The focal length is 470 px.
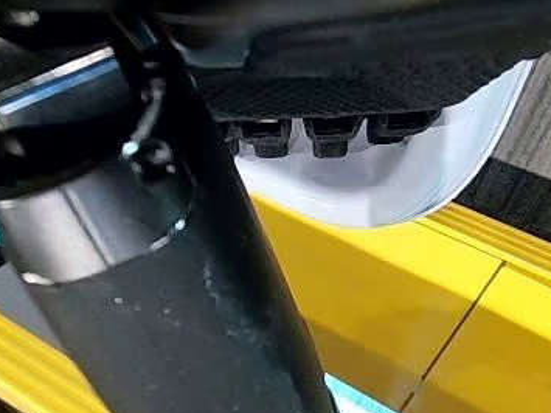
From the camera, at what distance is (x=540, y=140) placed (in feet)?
2.055

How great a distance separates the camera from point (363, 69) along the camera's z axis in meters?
0.061

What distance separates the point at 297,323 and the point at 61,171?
35 millimetres

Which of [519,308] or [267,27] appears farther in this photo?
[519,308]

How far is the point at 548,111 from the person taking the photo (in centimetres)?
60.5

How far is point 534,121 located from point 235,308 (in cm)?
66.6

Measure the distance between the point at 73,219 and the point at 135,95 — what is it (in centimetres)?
1.4

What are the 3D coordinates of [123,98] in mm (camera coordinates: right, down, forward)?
(-15, -10, 50)

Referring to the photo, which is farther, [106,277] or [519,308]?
[519,308]

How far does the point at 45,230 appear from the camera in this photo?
0.046m

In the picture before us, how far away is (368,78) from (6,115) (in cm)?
4.7

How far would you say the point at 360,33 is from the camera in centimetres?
5.1

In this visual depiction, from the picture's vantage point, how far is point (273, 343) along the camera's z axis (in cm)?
5.8

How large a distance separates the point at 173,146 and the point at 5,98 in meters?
0.018

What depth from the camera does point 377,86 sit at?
3.00 inches

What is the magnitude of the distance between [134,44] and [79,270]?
0.023 meters

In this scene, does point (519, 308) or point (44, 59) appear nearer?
point (44, 59)

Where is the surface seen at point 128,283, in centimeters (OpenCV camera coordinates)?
(-1.5, 0.8, 4.8)

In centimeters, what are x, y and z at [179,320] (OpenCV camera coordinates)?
(-1.1, 1.3, 5.2)

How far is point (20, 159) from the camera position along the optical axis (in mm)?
50

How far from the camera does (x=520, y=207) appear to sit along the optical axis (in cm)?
68.3
